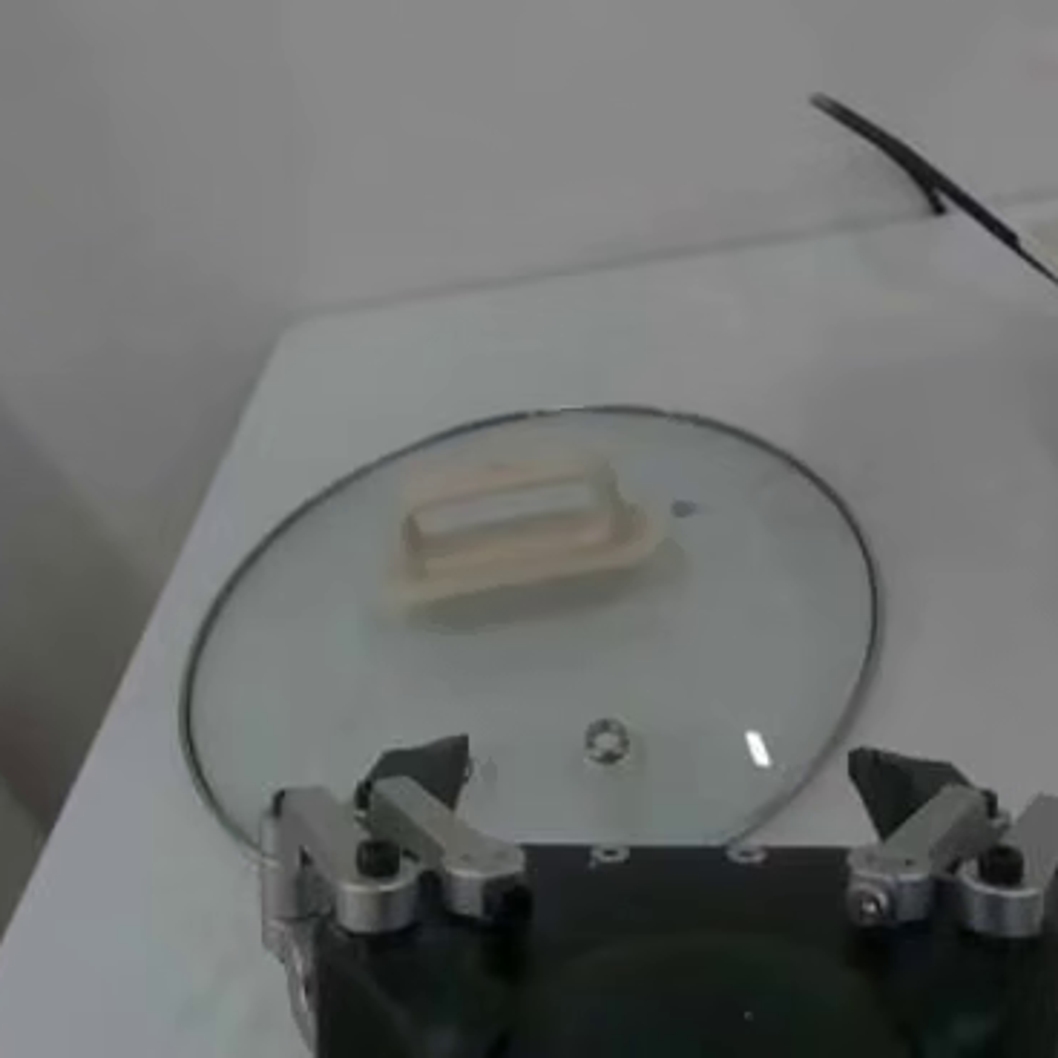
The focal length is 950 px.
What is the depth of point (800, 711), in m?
0.325
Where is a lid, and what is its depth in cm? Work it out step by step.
Position in the image: (521, 608)
Opposite edges: (195, 633), (879, 620)
Apparent size = √((879 - 195)² + (633 - 620)²) = 684 px
Physical size ≈ 28.1 cm
Distance = focal length · physical size / apparent size = 950 · 28.1 / 684 = 39.0 cm
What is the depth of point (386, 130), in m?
0.572
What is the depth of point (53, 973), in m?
0.296
